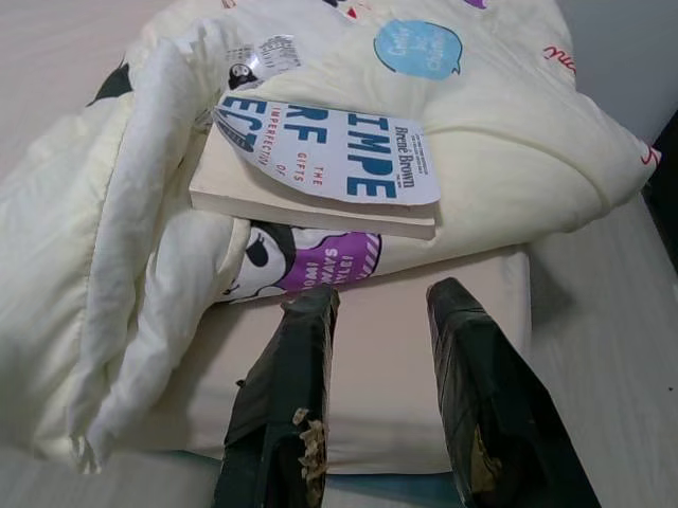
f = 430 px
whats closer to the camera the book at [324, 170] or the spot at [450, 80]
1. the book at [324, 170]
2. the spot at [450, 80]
1.
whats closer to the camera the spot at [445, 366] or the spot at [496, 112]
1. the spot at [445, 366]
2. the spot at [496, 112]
1.
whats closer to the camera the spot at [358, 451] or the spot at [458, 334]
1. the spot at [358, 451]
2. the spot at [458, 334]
2.
